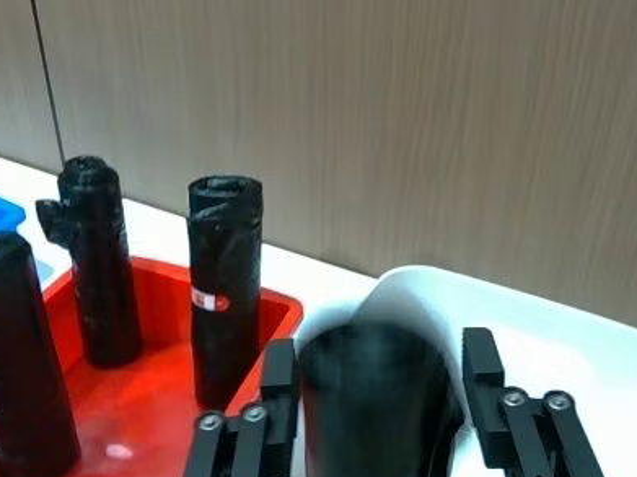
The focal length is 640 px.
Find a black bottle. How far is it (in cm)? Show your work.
Location: (225, 222)
Edge pixels: (193, 292), (258, 292)
Size in pixels = 258 - 193 = 65 px
Actual size ≈ 4.3 cm
Depth = focal length * actual size / size in pixels = 640 * 4.3 / 65 = 42.3 cm
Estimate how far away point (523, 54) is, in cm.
45.9
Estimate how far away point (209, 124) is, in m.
0.605
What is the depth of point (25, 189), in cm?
69.2
